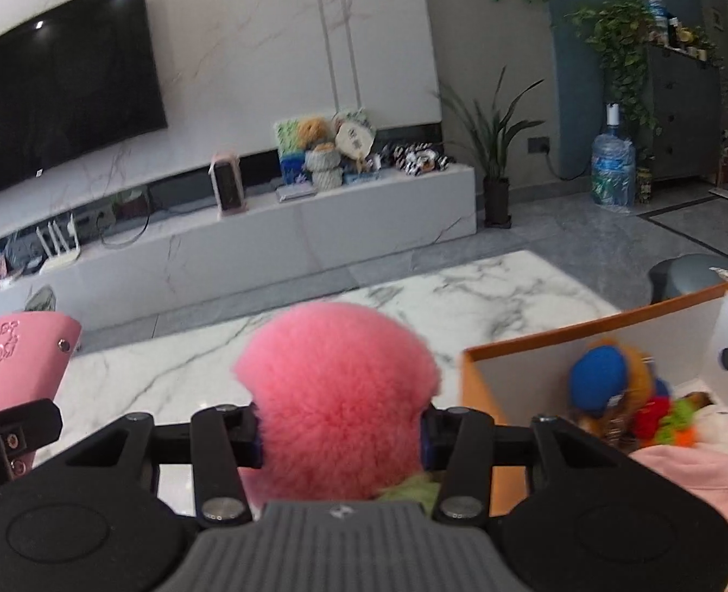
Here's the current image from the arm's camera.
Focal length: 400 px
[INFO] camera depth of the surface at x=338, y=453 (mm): 92
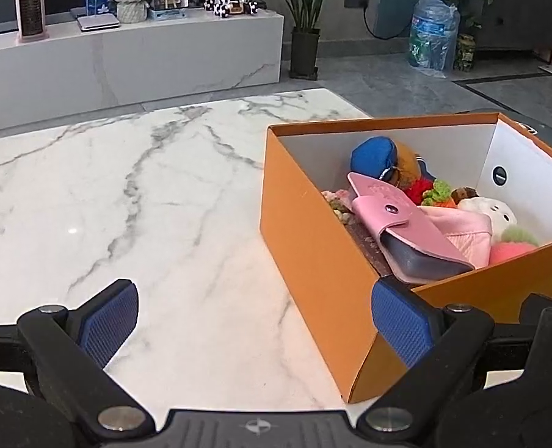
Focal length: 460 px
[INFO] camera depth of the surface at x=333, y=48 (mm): 2321
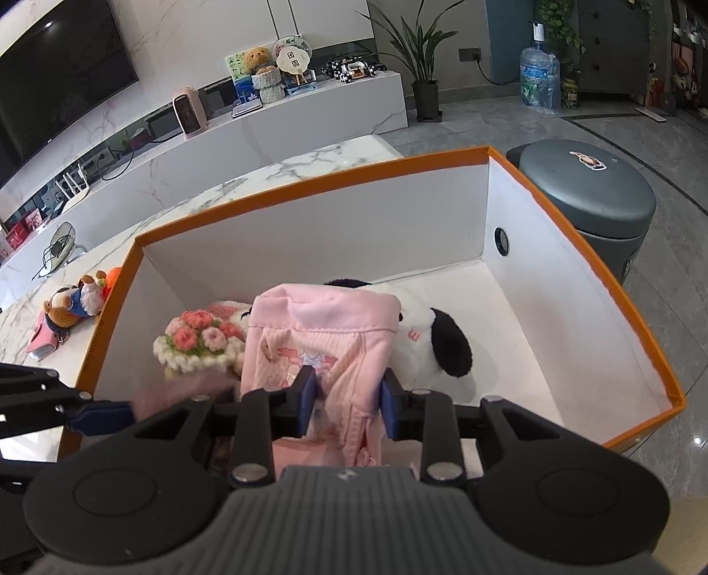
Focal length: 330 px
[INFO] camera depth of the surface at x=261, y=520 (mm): 42
